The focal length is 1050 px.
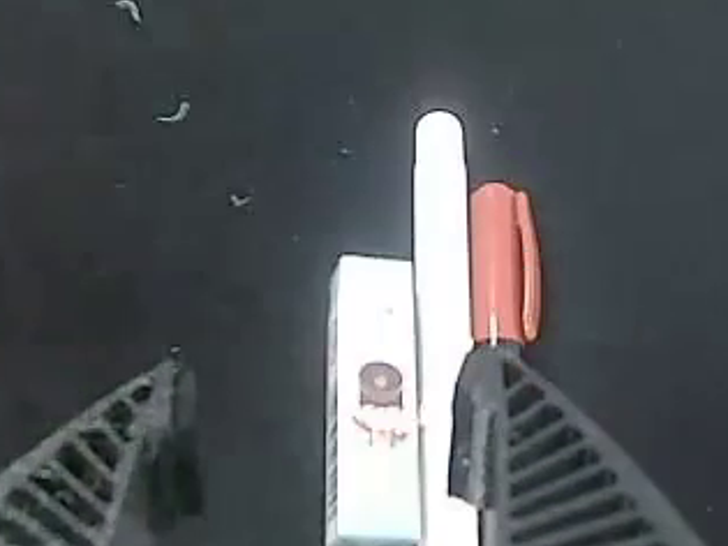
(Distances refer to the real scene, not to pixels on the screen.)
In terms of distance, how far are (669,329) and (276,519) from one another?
0.100m

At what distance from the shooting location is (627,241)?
25.4 cm

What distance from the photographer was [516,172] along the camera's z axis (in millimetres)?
259

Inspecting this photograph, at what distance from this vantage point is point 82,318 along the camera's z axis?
8.85 inches

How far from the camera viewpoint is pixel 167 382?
12.2 centimetres

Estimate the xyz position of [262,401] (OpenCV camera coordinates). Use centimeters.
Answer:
(-2.2, 2.7, 22.3)

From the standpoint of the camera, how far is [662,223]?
0.847 ft

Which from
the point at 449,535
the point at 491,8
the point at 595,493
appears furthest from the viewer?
the point at 491,8

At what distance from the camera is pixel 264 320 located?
0.231m

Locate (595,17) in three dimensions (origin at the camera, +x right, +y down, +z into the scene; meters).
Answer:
(0.061, -0.068, 0.285)

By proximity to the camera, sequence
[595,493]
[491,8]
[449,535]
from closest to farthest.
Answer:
[595,493], [449,535], [491,8]

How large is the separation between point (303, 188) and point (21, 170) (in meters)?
0.066

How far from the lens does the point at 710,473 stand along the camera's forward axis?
23.1 cm

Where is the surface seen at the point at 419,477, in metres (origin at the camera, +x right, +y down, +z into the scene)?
(0.011, 0.040, 0.209)

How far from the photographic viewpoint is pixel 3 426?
21.1 centimetres

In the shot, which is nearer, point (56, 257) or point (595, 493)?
point (595, 493)

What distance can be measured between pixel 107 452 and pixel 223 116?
0.505ft

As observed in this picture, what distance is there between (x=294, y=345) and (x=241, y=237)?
0.029 meters

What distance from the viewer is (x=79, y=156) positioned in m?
0.243

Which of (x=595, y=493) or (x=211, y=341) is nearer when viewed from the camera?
(x=595, y=493)

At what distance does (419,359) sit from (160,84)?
0.096 meters

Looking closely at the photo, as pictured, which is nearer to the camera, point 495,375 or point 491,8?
point 495,375
